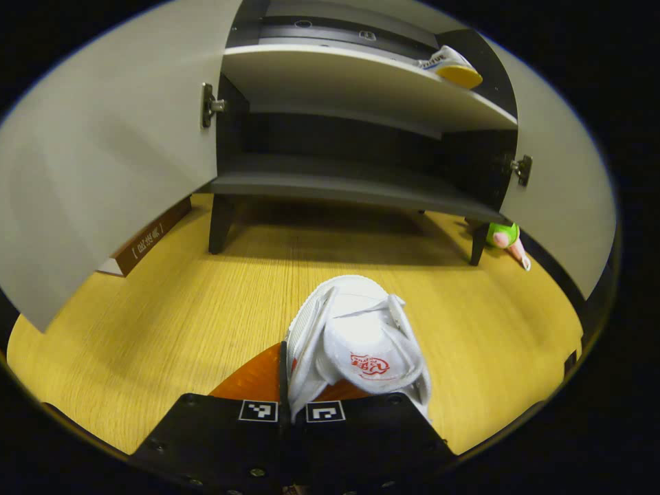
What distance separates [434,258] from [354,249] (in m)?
0.150

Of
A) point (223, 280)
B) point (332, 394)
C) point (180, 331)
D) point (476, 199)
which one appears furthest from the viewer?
point (476, 199)

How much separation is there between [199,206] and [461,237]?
0.610 meters

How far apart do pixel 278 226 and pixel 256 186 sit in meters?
0.155

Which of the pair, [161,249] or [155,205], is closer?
[155,205]

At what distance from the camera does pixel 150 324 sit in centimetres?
16.7

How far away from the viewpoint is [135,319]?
0.164 metres

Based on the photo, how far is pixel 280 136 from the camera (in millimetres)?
414

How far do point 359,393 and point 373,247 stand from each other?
0.297m

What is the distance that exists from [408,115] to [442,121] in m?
0.075

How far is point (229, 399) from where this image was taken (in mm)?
59

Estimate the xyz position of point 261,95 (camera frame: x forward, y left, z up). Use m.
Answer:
(0.309, 0.117, 0.334)

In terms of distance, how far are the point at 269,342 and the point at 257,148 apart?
0.439m

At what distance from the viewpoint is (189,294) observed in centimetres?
21.8

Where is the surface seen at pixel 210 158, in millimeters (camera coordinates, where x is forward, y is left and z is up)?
(202, 131, 116)

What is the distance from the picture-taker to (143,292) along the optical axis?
0.199 metres

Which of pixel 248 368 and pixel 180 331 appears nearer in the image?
pixel 248 368

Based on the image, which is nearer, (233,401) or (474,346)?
(233,401)

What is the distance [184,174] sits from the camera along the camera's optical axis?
15.8 centimetres

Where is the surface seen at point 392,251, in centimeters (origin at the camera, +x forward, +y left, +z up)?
(36.1, -10.7, -0.8)

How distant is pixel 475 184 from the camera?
35.9 centimetres

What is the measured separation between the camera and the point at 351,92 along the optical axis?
290 mm

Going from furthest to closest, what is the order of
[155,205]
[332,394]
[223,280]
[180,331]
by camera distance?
1. [223,280]
2. [180,331]
3. [155,205]
4. [332,394]
